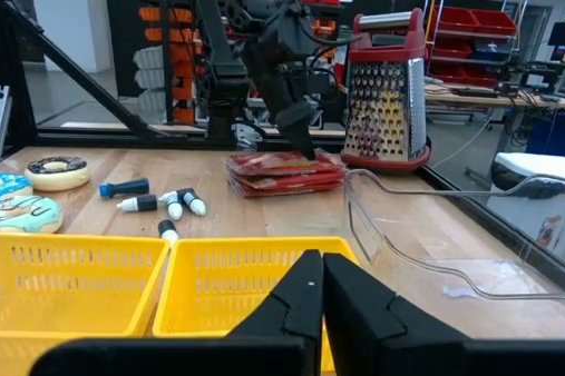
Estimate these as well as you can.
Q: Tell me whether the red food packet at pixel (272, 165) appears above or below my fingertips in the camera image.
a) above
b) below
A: a) above
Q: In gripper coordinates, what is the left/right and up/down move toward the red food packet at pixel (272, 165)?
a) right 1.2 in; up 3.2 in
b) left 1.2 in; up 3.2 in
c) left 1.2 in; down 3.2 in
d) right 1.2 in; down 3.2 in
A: c) left 1.2 in; down 3.2 in
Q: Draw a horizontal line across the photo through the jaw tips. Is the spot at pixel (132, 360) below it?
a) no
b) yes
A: b) yes
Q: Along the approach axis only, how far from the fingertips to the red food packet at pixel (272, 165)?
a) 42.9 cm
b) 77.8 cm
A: a) 42.9 cm
